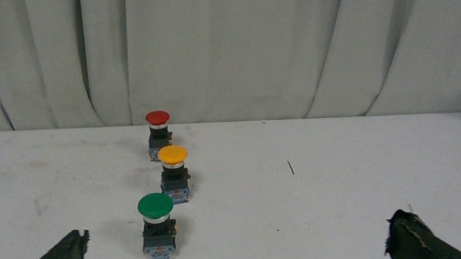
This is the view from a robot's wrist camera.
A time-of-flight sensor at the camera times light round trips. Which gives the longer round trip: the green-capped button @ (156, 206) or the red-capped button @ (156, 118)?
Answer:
the red-capped button
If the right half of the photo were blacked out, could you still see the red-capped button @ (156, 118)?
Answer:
yes
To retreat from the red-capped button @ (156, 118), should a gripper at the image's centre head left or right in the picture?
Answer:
right
